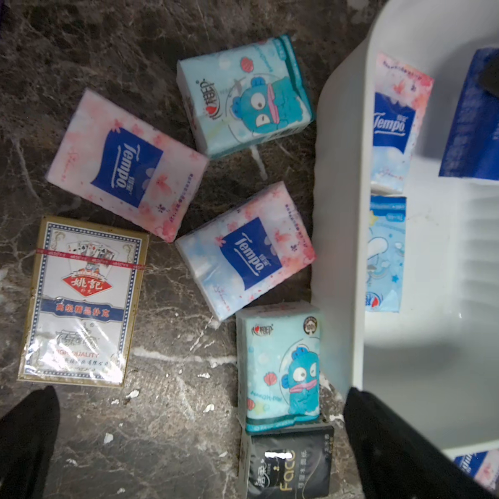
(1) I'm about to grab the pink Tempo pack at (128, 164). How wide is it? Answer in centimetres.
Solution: 4.8 centimetres.
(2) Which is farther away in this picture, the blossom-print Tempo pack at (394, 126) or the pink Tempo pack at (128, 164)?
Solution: The blossom-print Tempo pack.
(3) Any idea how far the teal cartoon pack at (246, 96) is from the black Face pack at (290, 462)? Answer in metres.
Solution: 0.221 metres.
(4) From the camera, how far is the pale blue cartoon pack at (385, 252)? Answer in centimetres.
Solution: 18.3 centimetres.
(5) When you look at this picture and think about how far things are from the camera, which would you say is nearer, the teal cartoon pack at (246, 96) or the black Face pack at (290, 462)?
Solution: The teal cartoon pack.
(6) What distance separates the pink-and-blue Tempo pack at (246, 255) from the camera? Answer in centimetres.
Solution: 16.8 centimetres.
